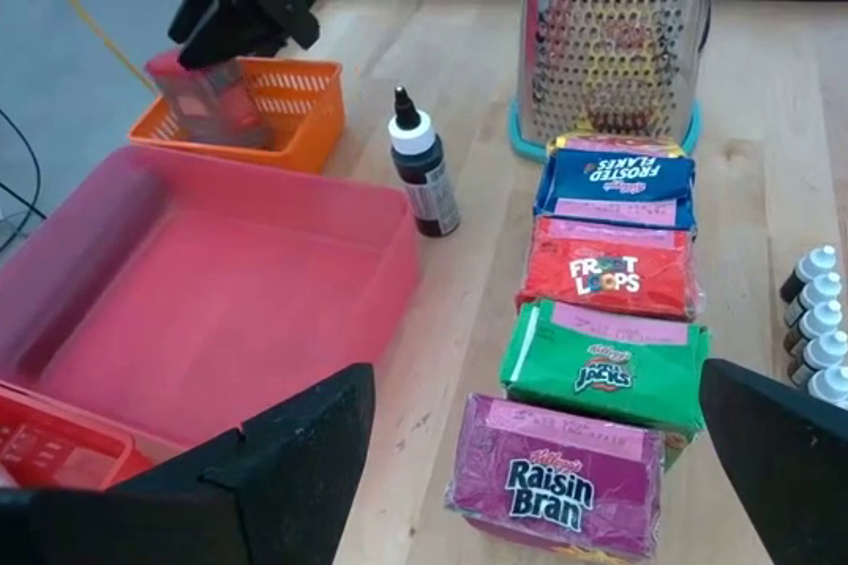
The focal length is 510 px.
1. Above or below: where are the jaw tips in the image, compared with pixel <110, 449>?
above
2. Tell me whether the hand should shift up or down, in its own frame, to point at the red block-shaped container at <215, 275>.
down
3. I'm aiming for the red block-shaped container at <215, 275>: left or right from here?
left
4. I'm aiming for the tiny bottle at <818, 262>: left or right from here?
right
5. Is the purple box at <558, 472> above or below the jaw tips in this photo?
below
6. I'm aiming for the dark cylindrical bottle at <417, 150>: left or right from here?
left
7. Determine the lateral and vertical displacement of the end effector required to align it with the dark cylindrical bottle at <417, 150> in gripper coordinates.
left: 55 mm, then up: 28 mm
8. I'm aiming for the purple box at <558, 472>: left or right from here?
right
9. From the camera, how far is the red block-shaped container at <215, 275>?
392 mm
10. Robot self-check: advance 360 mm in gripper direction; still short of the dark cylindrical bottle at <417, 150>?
nope
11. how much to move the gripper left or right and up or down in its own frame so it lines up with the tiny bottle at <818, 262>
right: 182 mm, then down: 31 mm
